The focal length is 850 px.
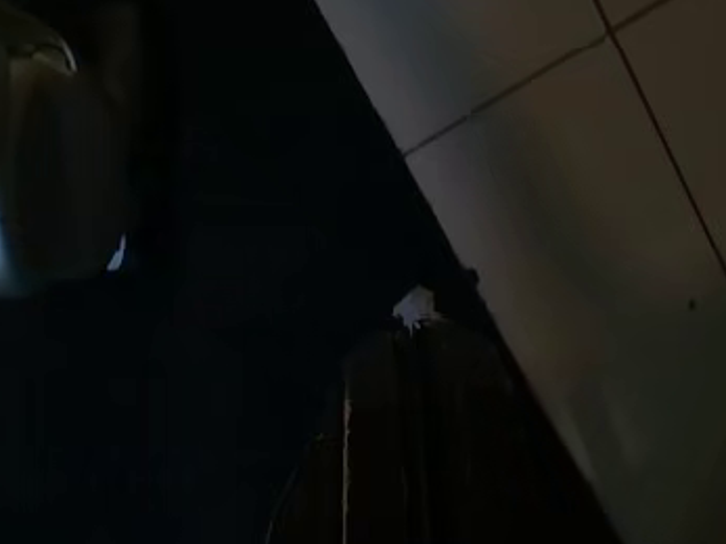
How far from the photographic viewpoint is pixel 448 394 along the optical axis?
86mm

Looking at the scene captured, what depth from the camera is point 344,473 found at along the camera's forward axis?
7.9 centimetres

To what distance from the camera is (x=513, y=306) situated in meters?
0.66

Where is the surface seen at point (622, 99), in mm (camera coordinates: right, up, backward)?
(193, 129, -628)

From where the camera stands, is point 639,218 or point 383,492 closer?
point 383,492

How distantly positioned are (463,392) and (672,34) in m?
0.61

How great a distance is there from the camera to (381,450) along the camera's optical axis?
0.263 feet

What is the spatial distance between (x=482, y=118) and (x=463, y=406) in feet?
1.81

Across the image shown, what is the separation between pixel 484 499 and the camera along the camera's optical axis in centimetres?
7.5

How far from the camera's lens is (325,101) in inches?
23.46

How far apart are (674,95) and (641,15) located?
66 millimetres

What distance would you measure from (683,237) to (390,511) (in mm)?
650

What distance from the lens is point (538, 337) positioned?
0.67 m

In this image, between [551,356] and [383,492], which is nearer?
[383,492]

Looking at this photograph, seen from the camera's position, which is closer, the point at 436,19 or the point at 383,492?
the point at 383,492

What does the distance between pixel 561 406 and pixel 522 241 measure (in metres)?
0.15

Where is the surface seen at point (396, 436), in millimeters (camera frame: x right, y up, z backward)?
(3, -15, -81)

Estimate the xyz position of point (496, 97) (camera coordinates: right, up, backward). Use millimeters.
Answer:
(98, 128, -612)

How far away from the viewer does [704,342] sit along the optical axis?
71.2 centimetres

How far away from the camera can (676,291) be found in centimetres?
68.7

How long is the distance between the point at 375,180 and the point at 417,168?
0.105 ft
